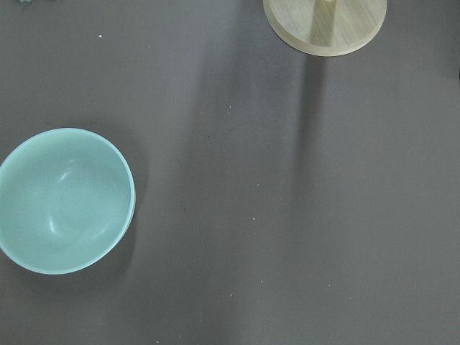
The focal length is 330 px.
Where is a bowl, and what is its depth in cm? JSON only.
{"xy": [67, 192], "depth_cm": 35.7}
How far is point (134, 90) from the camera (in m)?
0.39
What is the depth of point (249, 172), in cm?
37.0
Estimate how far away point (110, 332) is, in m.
0.34
